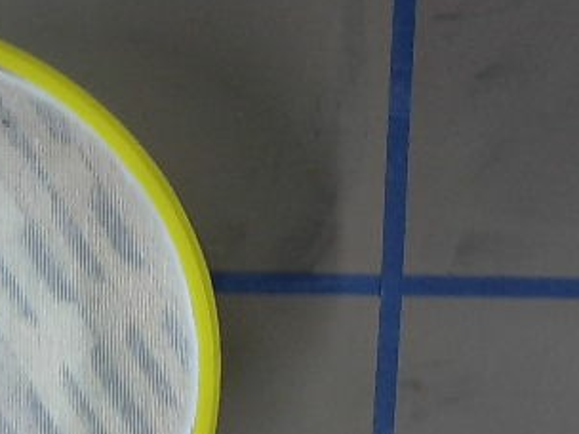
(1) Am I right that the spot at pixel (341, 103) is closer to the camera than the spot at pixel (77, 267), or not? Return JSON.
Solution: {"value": false}
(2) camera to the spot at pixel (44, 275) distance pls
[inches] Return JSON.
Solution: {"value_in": 14.3}
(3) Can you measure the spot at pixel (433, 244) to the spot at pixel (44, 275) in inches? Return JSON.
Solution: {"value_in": 8.0}
